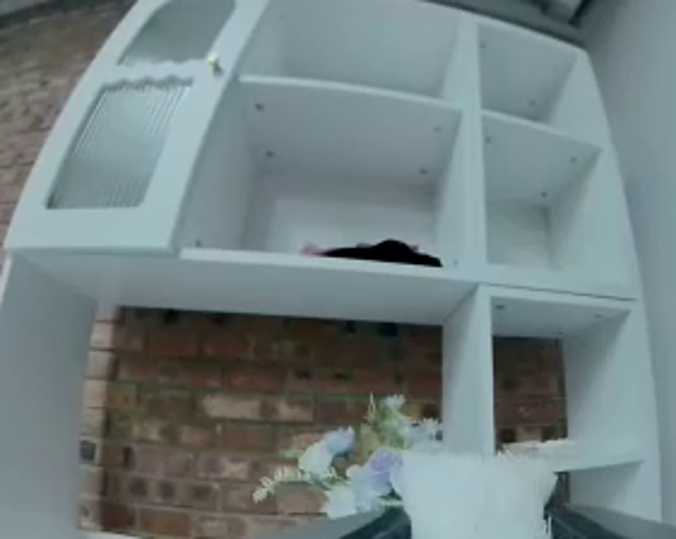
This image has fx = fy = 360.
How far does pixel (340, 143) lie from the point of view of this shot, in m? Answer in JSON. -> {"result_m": 0.711}
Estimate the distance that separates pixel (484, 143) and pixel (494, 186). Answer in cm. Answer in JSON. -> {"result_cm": 13.9}
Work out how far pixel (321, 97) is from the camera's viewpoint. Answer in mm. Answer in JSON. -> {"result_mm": 614}
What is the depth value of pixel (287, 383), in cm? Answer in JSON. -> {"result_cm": 70.6}
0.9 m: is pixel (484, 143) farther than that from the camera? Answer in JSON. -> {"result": false}
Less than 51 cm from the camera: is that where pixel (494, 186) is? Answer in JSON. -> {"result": false}
